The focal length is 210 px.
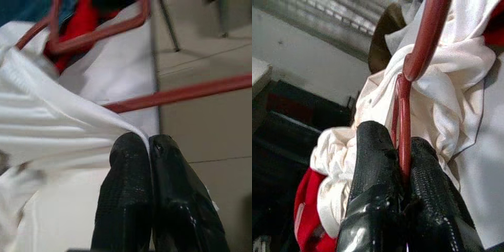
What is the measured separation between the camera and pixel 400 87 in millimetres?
86

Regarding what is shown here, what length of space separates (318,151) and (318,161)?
33 millimetres

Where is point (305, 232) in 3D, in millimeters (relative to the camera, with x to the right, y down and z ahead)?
(-163, 241, 480)

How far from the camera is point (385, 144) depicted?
77 mm

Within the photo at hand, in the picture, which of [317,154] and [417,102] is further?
[317,154]

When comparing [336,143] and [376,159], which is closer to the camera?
[376,159]

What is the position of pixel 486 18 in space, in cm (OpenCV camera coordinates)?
(9.3, -9.2, 17.8)

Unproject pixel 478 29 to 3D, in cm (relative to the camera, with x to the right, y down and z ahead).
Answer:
(9.0, -8.7, 18.7)

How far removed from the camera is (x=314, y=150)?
0.484 m

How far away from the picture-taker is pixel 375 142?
0.077m

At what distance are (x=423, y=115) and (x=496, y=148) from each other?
73 millimetres

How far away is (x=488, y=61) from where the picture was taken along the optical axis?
0.206 metres

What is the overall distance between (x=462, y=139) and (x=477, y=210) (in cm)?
7.0

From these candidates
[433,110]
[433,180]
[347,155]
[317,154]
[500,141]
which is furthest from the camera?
[317,154]

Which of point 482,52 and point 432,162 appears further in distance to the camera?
point 482,52

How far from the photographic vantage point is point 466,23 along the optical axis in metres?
0.194

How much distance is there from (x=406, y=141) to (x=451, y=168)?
0.168m

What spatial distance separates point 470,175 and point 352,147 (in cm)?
21.6

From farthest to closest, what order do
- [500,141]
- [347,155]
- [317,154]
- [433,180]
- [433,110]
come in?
[317,154] → [347,155] → [433,110] → [500,141] → [433,180]

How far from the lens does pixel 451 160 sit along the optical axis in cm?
22.7

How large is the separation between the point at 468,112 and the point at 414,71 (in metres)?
0.164

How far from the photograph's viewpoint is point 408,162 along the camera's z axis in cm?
7.0

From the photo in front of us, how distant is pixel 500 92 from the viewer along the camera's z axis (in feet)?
0.652
